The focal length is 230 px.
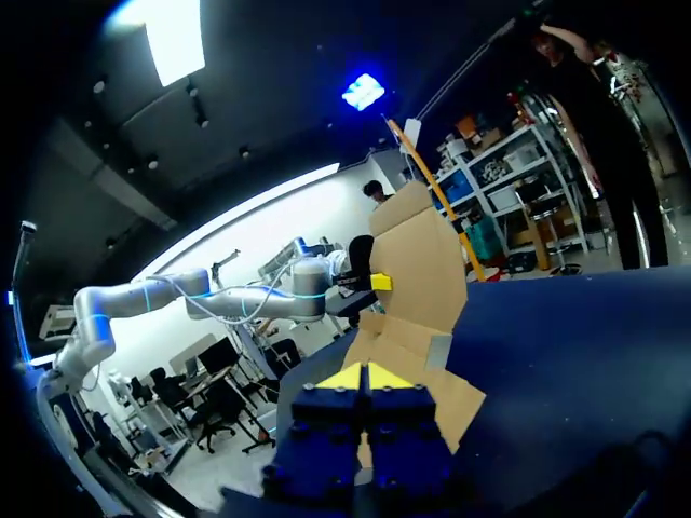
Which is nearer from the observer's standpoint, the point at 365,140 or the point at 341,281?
the point at 341,281

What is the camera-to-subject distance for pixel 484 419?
21.2 cm

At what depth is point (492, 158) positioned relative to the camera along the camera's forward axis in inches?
85.95

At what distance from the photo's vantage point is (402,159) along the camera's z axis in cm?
373.7

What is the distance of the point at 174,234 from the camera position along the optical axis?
2.714m

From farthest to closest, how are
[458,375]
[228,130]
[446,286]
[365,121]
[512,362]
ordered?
[365,121] → [228,130] → [458,375] → [512,362] → [446,286]

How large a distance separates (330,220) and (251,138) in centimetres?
183.6

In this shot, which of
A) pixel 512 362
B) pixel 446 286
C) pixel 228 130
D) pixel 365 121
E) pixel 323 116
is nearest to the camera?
pixel 446 286

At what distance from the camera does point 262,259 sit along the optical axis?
3138 millimetres

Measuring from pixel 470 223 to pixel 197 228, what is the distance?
3758 mm

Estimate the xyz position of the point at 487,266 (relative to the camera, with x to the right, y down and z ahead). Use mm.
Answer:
(1620, -146, 2592)

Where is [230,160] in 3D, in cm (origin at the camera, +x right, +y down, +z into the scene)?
(-200.2, -179.1, 269.2)

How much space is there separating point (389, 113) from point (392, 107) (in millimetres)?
47

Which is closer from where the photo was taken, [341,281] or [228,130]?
[341,281]

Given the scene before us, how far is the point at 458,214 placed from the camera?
118.18 inches

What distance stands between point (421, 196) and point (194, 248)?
372.6cm

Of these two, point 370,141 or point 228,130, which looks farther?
point 370,141

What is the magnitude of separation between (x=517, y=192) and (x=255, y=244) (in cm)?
342.7

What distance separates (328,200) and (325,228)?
498mm

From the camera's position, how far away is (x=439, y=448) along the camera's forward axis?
5.7 centimetres

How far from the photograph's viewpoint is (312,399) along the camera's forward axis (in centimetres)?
8.1

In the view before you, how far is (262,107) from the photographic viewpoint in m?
2.043

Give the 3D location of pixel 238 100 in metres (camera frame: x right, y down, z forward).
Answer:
(-1.412, -2.020, 1.697)
